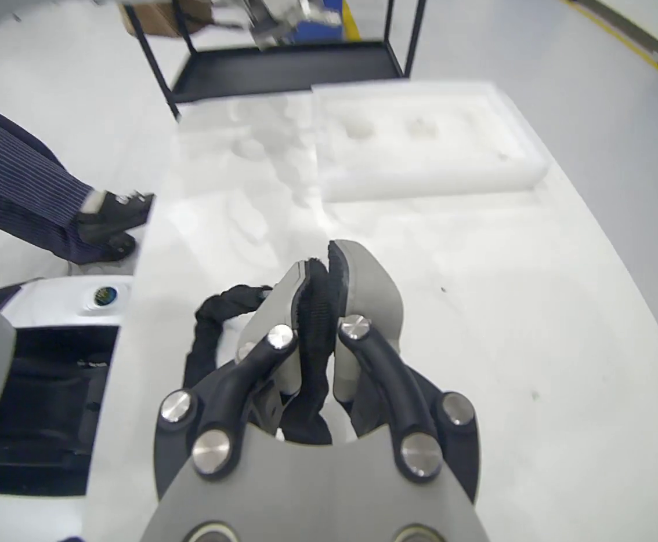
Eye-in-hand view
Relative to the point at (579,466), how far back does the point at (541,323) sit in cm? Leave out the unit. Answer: 6.1
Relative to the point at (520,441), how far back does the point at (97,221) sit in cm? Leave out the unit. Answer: 49.0
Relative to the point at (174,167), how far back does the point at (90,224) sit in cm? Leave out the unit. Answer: 32.7
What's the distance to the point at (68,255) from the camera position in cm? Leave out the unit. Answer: 82.6
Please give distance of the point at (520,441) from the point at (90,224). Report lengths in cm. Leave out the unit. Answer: 100.2
